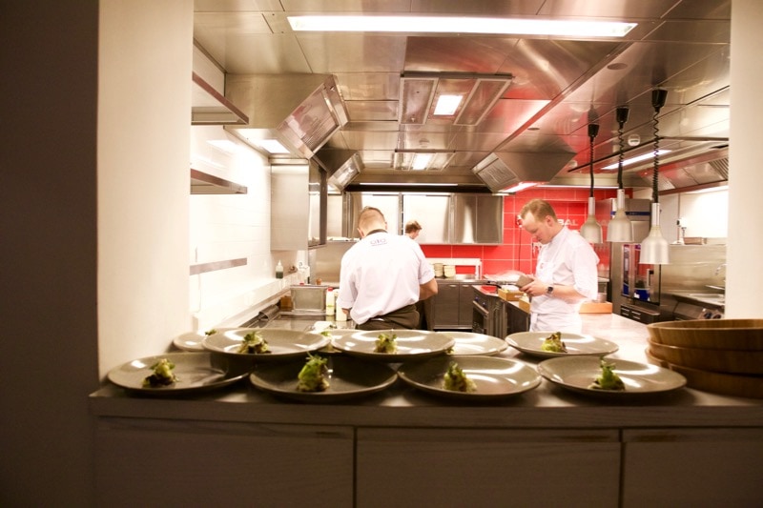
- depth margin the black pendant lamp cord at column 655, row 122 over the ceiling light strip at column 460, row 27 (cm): 53
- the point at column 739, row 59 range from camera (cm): 137
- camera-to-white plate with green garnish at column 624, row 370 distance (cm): 118
